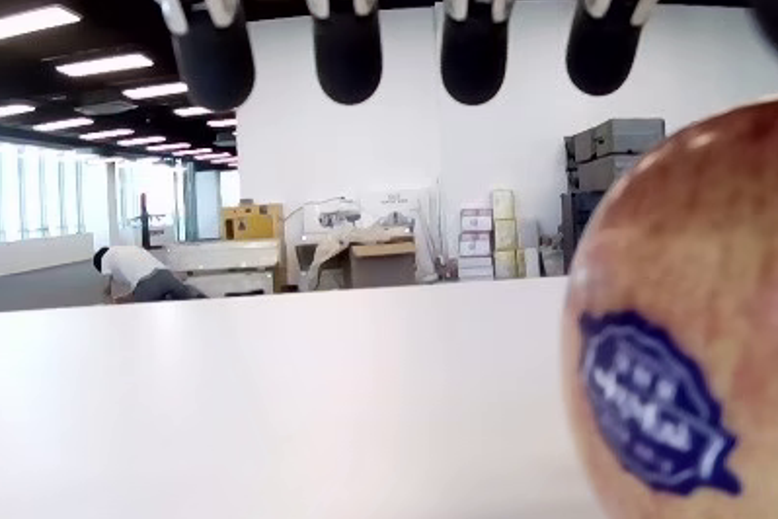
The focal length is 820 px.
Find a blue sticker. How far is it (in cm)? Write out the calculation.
Location: (654, 406)
Endpoints: (608, 314), (695, 489)
Apparent span = √((695 - 608)² + (489 - 314)²) = 195 px
True span ≈ 2.2 cm
Depth = focal length × true span / apparent span = 820 × 2.2 / 195 = 9.3 cm
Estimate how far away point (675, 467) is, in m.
0.084
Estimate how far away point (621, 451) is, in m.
0.091
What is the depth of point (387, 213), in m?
5.026
